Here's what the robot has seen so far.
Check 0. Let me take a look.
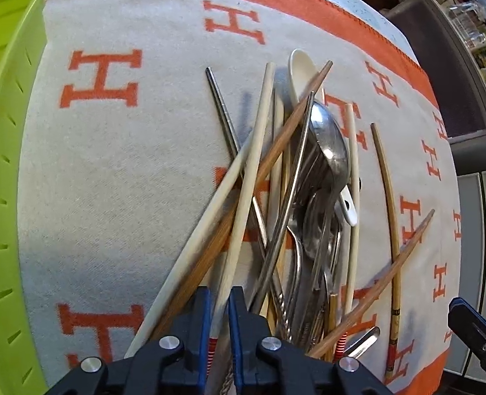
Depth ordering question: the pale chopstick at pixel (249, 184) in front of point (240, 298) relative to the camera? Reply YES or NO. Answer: NO
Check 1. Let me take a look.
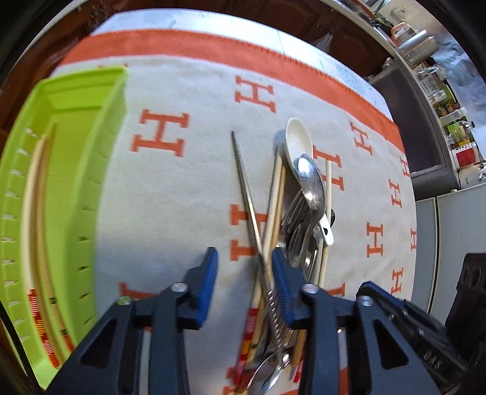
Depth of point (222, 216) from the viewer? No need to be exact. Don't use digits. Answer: fifteen centimetres
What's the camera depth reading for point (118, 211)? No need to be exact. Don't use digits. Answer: twelve centimetres
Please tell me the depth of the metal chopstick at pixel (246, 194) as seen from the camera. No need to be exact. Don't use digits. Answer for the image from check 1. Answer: fifteen centimetres
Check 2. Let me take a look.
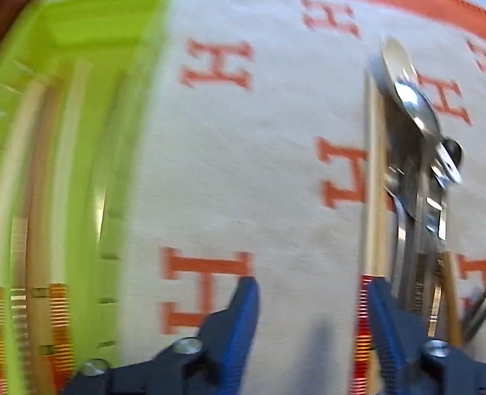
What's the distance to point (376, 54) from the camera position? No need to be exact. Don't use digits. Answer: twenty-two centimetres
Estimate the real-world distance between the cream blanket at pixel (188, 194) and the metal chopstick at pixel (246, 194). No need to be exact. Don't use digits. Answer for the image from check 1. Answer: five centimetres
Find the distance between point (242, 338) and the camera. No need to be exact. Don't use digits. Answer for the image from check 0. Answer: eight centimetres
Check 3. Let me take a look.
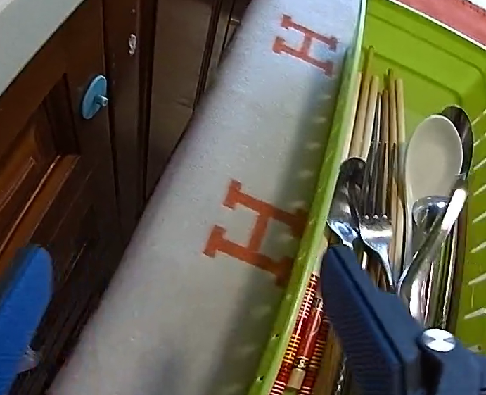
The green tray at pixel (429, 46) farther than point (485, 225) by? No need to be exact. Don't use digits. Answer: six centimetres
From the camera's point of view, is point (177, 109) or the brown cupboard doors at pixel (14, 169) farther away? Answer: point (177, 109)
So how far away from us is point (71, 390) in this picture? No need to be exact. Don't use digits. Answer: seventeen centimetres
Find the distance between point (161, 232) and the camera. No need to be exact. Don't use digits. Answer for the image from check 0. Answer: twelve centimetres
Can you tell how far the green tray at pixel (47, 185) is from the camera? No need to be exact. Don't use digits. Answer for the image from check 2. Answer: eighteen centimetres
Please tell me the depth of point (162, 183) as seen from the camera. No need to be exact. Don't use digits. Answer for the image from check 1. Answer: fourteen centimetres
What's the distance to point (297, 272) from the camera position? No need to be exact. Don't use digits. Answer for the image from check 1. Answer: ten centimetres
